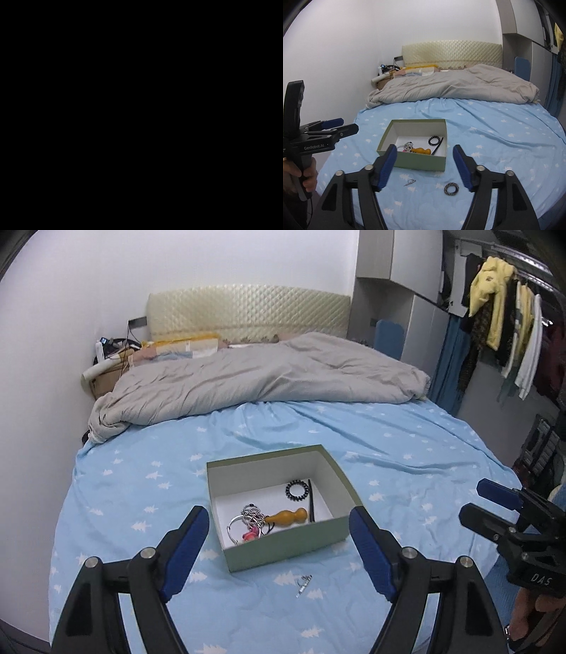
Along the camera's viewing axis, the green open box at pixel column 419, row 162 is 348 mm out.
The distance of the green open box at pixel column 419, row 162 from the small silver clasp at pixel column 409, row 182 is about 92 mm.
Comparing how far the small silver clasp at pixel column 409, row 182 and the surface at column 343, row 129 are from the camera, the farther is the small silver clasp at pixel column 409, row 182.
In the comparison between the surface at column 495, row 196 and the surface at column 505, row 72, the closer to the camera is the surface at column 495, row 196.
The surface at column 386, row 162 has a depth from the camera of 86 mm.
